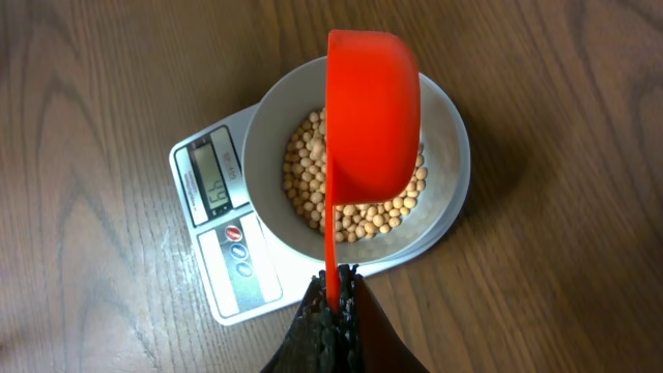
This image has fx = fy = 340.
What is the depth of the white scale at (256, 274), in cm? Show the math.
Physical span ≈ 15.0 cm
Edge pixels: (202, 131), (276, 308)
Span in pixels = √((276 - 202)² + (308 - 131)²) = 192 px
Depth = focal length × physical span / span in pixels = 340 × 15.0 / 192 = 26.6 cm
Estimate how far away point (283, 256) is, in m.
0.244
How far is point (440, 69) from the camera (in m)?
0.268
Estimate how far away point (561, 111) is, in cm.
24.7
